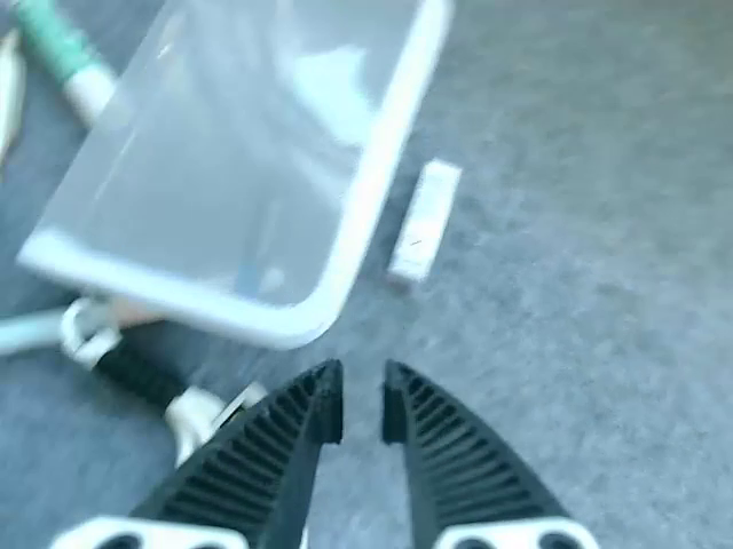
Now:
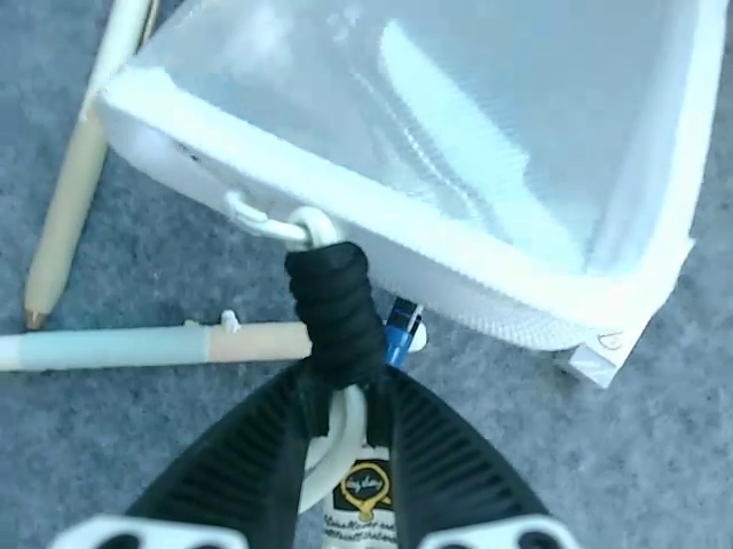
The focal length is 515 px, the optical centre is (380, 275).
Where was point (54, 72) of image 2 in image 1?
out of view
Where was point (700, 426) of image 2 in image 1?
[506, 301]
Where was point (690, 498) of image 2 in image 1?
[512, 355]
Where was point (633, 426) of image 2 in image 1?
[457, 311]
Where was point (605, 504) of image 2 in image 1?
[449, 375]
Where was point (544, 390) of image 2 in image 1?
[384, 300]
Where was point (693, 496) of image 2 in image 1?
[515, 354]
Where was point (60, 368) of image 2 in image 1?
out of view
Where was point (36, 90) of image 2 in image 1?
out of view
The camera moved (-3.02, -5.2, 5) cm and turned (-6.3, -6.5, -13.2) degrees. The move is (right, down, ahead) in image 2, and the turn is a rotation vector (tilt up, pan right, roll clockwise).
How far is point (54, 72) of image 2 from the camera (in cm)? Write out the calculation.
In image 1: out of view, so can't triangulate
Depth by eye: about 18.0 cm
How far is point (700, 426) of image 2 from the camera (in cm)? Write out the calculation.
In image 1: (506, 301)
Lens distortion: small
Corrected for the turn = (506, 301) rotated by (6.3, 6.5, 13.2) degrees = (566, 281)
Disparity in y = 281 - 426 = -145 px
Pixels from centre = 281 - 275 = 6 px
Depth = (focal length * move down - pixels from centre * move ahead) / disparity = (515 * (-5.2) - 6 * 5) / (-145) = (-2678 - 30) / (-145) = -2708 / (-145) = 18.7 cm
